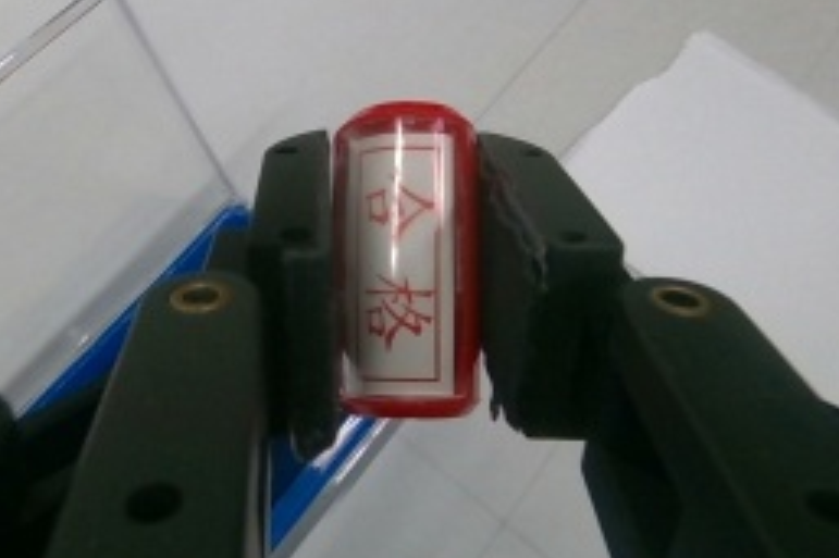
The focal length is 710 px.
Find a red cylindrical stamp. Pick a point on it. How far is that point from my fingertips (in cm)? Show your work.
Where the fingertips would meet: pixel (384, 230), depth ≈ 10.8 cm
Red cylindrical stamp: pixel (406, 141), depth ≈ 10.0 cm
Forward = object depth - fingertip depth = 10.0 - 10.8 = -0.8 cm
Right of the fingertips ≈ 0.3 cm
Down from the fingertips ≈ -1.2 cm
Total distance = √(forward² + right² + down²) = √((-0.8)² + 0.3² + (-1.2)²) = 1.5 cm
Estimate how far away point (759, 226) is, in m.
0.260
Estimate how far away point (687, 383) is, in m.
0.067
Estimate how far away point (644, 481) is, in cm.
7.7
